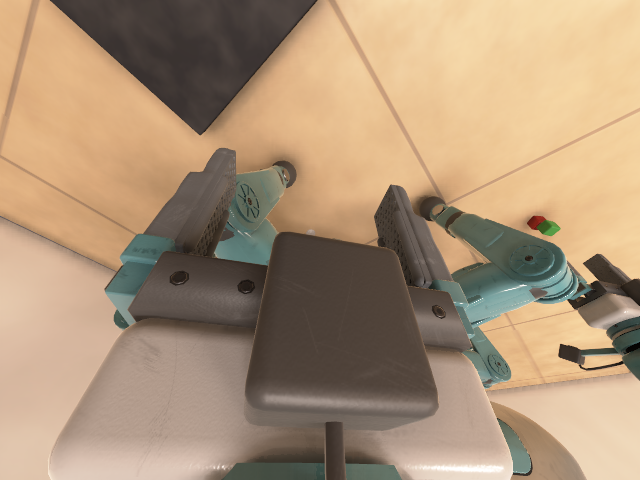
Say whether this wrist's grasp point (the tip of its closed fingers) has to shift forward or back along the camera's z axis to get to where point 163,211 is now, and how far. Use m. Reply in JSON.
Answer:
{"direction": "back", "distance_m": 0.062}

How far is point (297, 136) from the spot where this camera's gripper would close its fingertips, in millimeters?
278

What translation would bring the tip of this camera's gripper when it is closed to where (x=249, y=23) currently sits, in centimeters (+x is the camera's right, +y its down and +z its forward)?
(-7.7, -21.8, 12.5)

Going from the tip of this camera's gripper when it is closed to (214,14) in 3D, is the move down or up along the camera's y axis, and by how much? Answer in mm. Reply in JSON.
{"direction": "up", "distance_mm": 225}

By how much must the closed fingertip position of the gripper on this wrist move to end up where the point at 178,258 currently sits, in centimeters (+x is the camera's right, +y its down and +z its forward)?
(-3.6, 4.0, -8.5)

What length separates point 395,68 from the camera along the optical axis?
0.33 m

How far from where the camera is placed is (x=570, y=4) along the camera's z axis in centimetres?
27.6

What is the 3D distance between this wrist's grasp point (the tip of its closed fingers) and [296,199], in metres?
0.33

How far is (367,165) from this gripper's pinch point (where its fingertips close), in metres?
0.30

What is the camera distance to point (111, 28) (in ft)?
0.95

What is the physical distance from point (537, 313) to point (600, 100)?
62.9 cm

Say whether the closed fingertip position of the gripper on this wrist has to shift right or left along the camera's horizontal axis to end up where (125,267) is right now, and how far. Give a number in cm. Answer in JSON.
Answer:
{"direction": "left", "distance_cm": 5.5}

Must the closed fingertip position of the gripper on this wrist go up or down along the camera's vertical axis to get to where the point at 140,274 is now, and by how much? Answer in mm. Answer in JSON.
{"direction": "down", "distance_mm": 45}

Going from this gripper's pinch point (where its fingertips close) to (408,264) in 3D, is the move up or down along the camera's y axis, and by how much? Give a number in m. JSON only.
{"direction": "down", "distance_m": 0.045}

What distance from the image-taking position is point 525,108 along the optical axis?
0.35 meters

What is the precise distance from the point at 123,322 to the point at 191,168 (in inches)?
10.88

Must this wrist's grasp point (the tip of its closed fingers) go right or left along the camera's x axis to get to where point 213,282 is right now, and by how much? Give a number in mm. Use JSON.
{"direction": "left", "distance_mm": 25}

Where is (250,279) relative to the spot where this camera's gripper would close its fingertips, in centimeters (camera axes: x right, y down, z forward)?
(-1.5, 4.6, -8.5)

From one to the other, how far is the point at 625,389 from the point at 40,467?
187.1 centimetres

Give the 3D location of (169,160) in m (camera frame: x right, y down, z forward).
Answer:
(-0.273, -0.144, 0.435)
